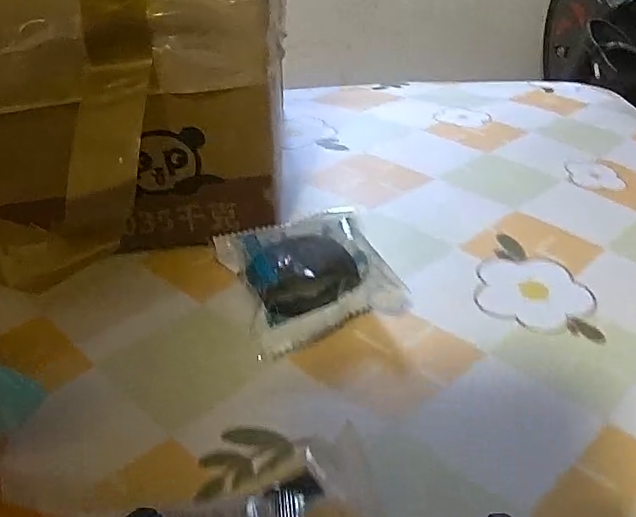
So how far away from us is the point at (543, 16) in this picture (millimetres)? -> 1611 mm
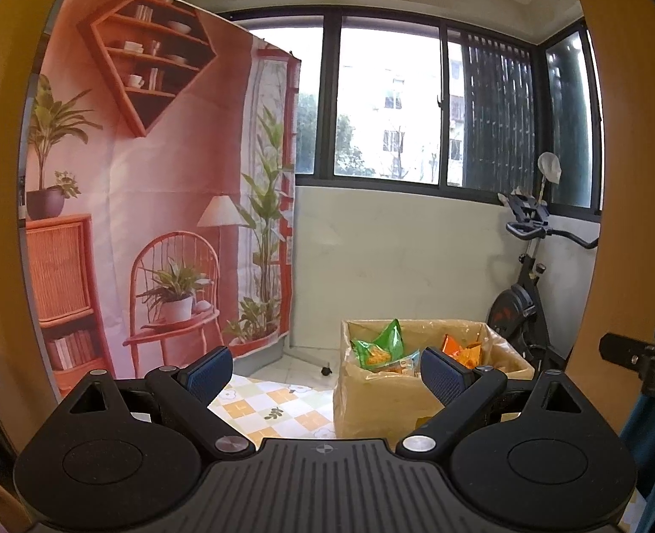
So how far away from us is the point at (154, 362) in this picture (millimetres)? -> 1010 mm
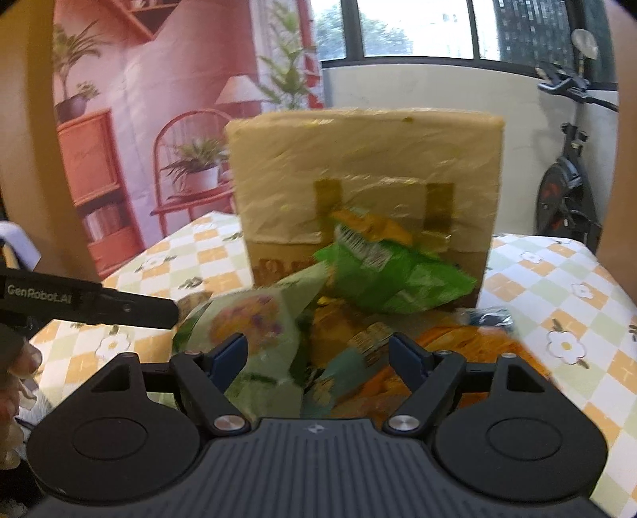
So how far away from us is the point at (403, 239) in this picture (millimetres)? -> 247 mm
